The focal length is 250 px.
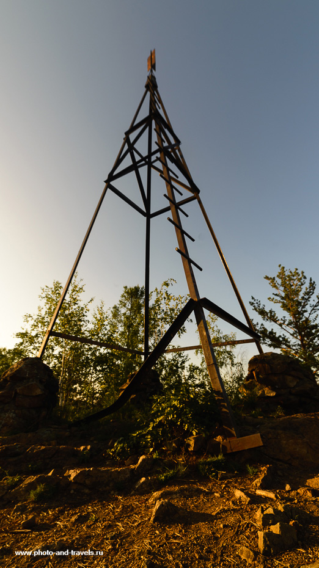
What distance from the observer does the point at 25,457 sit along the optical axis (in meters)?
4.06

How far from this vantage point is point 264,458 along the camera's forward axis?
12.2ft

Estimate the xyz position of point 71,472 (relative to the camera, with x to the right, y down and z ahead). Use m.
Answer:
(-1.28, 2.76, 3.61)

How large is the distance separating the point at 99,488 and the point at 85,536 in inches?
42.7

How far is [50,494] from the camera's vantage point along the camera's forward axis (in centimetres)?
321

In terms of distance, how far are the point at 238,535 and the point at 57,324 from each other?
1509 cm

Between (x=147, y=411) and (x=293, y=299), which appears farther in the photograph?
(x=293, y=299)

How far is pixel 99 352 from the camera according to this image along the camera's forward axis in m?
15.0

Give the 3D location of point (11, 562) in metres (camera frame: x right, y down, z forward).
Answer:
(-1.25, 2.35, 2.07)

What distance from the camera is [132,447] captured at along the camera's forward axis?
4164 millimetres

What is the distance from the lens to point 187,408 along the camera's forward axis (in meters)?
4.14

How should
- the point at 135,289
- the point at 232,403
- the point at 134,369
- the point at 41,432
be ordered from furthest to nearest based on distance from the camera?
the point at 135,289
the point at 134,369
the point at 232,403
the point at 41,432

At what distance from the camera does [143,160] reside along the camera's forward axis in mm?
7832

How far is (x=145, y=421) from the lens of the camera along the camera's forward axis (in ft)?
15.4

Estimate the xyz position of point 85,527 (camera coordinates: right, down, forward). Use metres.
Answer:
(-0.76, 2.50, 2.52)

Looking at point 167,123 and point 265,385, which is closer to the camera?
point 265,385

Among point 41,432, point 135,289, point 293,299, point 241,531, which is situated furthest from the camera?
point 135,289

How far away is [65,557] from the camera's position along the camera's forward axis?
6.82 feet

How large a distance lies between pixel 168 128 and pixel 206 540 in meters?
9.86

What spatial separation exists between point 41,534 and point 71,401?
42.5ft

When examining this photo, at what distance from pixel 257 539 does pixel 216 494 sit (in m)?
0.91

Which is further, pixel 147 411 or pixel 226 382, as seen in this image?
pixel 226 382

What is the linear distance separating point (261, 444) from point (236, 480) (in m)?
0.61
